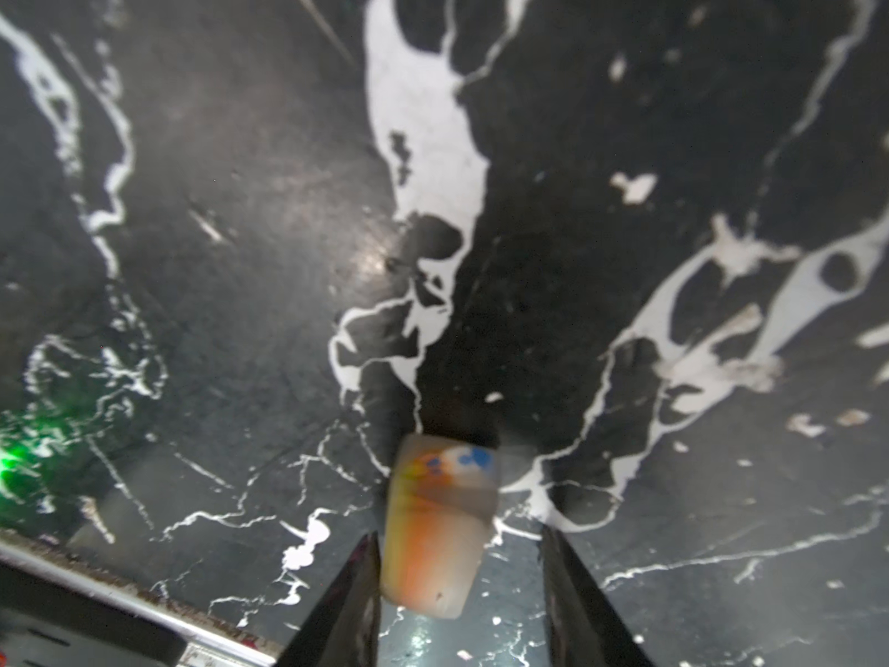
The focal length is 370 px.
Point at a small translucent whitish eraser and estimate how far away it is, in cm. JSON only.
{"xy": [444, 476], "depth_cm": 7.5}
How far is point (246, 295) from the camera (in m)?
0.067
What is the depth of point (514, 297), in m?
0.062
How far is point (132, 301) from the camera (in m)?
0.070
